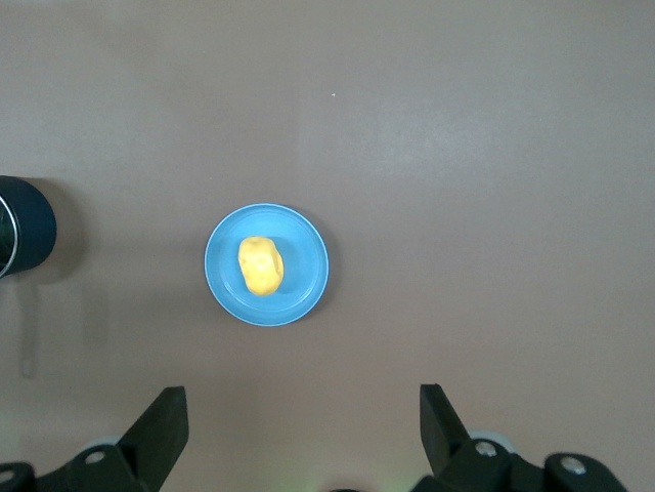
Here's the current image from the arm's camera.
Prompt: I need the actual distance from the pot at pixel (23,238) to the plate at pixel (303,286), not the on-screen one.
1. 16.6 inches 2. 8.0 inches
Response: 1

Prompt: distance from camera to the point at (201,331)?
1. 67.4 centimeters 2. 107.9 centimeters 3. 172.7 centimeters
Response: 1

